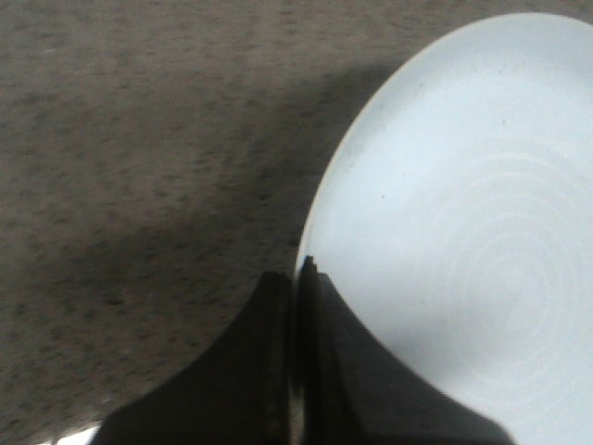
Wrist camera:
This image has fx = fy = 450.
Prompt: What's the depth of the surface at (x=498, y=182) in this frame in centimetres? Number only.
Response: 18.2

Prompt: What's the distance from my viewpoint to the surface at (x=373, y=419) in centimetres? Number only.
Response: 6.0

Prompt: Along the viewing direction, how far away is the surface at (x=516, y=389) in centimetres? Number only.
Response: 18.3

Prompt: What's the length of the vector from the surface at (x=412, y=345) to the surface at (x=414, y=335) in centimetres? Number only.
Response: 0.4

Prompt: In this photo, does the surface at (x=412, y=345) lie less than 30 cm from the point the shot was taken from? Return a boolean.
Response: true

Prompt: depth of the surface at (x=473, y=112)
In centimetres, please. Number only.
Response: 17.5

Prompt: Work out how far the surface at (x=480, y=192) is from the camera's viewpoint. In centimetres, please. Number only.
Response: 17.9

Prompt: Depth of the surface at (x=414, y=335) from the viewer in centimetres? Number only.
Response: 16.8

